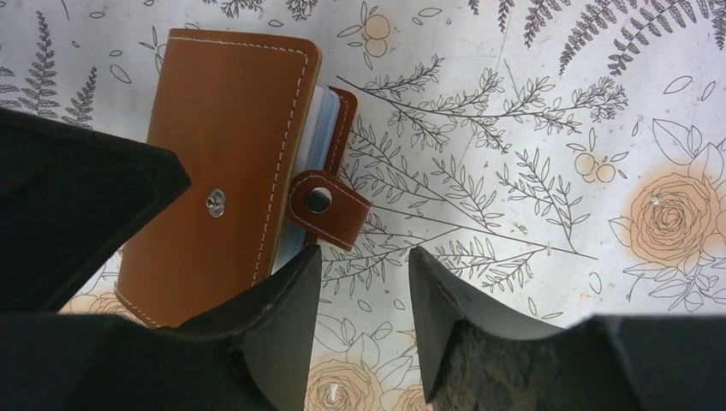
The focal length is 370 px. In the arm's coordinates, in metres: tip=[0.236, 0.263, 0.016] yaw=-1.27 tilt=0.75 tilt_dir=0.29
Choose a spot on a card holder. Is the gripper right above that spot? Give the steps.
Card holder: at (238, 77)
Where the gripper would land: (364, 247)
Offset right in the picture: about -0.037 m
Offset up in the picture: about 0.063 m
Picture right, in the arm's axes = (cos(yaw), sin(yaw)) = (cos(-1.27), sin(-1.27)) = (0.296, -0.955)
Picture up, in the arm's axes = (-sin(yaw), cos(yaw)) = (0.955, 0.296)
Move = offset right * picture right + offset up * picture up = -0.037 * (0.296, -0.955) + 0.063 * (0.955, 0.296) = (0.049, 0.054) m
Goal = tip + move = (0.236, 0.263) + (0.049, 0.054) = (0.285, 0.317) m
Length of the move = sqrt(0.049^2 + 0.054^2) = 0.073 m
Lined up (within 0.02 m)? 0.073 >= 0.02, so no
